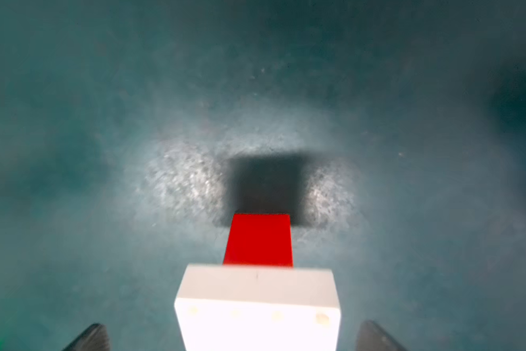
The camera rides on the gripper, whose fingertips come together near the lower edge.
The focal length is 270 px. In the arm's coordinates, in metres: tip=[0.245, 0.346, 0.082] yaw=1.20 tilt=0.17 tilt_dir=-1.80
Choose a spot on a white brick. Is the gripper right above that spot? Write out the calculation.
White brick: at (256, 313)
Where the gripper would land: (231, 306)
Gap right in the image ≈ 0.011 m
Gap up in the image ≈ -0.001 m
Image right, in the arm's axes = (cos(yaw), sin(yaw)) = (cos(1.20), sin(1.20)) = (0.362, 0.932)
Image up, in the arm's axes = (-sin(yaw), cos(yaw)) = (-0.932, 0.362)
Move = gap right * image right + gap up * image up = 0.011 * (0.362, 0.932) + (-0.001) * (-0.932, 0.362) = (0.005, 0.010) m
New position = tip + move = (0.245, 0.346) + (0.005, 0.010) = (0.250, 0.356) m
Distance to move = sqrt(0.005^2 + 0.010^2) = 0.011 m
Lined up (within 0.02 m)? 0.011 < 0.02, so yes
